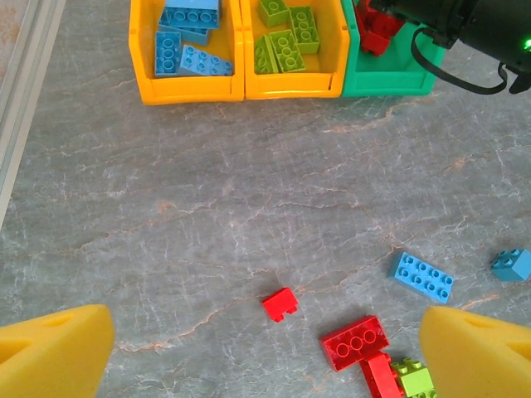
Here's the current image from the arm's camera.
which nearer the blue brick at (417, 275) vs the lime green brick at (303, 25): The blue brick.
the blue brick at (417, 275) - width: 0.032 metres.
the light blue lego at (511, 267) depth from viewpoint: 0.362 metres.
